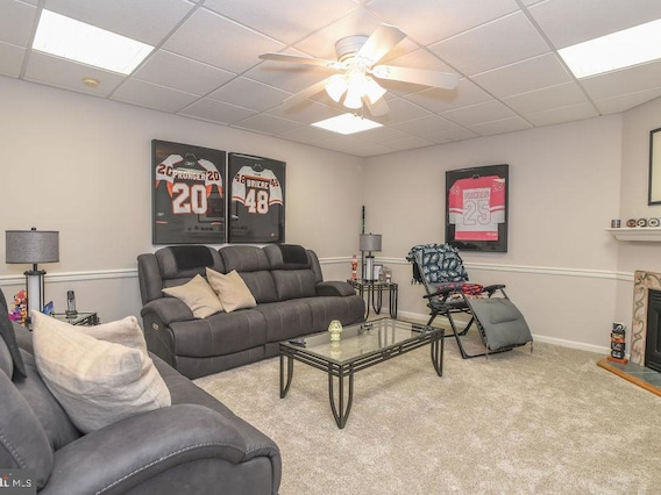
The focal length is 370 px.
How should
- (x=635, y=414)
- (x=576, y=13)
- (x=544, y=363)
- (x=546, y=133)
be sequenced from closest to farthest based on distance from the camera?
(x=576, y=13) < (x=635, y=414) < (x=544, y=363) < (x=546, y=133)

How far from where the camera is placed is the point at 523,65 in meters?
2.71

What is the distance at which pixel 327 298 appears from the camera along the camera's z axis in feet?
13.7

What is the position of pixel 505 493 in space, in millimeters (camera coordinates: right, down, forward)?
(832, 1170, 1755)

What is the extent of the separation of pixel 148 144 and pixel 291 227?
2.03 metres

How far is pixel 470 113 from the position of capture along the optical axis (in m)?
3.77

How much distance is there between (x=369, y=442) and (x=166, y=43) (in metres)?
2.84

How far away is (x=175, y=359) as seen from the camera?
2.92m

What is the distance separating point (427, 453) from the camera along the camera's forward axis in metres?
2.06

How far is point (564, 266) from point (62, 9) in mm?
4895

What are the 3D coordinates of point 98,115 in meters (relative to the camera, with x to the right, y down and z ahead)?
(-2.18, -1.24, 3.43)

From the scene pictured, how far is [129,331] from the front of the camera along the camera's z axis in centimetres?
169

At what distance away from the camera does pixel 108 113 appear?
3493mm

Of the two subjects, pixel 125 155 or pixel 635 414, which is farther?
pixel 125 155

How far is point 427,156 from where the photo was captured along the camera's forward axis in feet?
17.2

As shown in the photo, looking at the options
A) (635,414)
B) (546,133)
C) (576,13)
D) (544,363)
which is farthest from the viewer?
(546,133)

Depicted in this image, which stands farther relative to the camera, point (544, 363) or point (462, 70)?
point (544, 363)

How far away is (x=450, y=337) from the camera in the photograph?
4.29 metres

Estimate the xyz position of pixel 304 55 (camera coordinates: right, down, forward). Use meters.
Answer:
(-0.19, -1.37, 2.60)

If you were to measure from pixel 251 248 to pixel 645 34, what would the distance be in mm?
3790

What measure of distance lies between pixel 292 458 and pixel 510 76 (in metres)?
3.11

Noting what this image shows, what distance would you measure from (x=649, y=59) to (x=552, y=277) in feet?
7.69

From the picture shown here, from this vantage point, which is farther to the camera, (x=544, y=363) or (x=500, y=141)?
(x=500, y=141)
